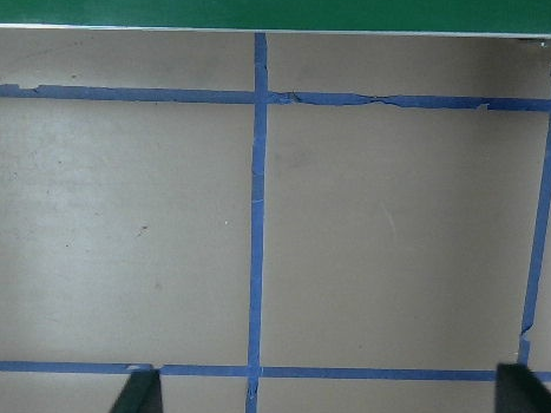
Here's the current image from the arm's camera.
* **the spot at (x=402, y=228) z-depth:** 45.0 cm
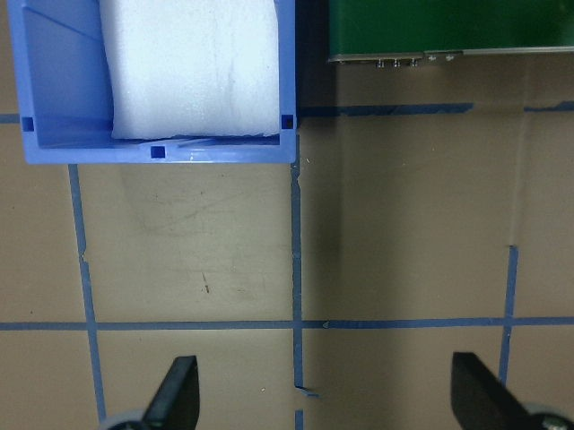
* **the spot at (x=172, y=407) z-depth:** 11.7 cm
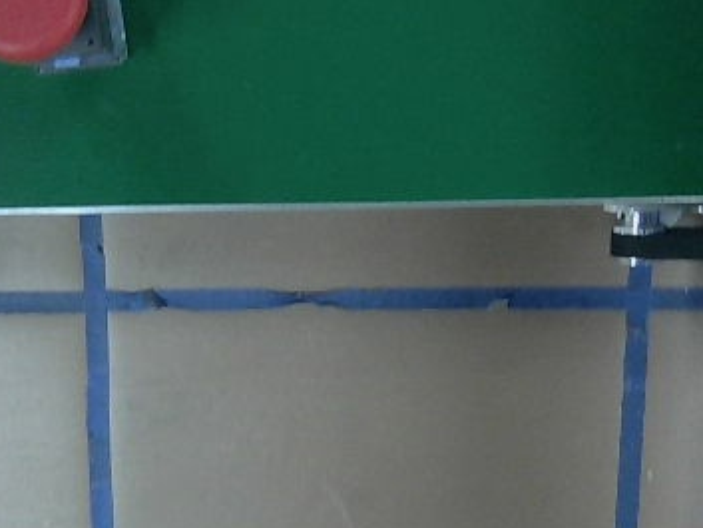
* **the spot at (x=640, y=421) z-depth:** 41.6 cm
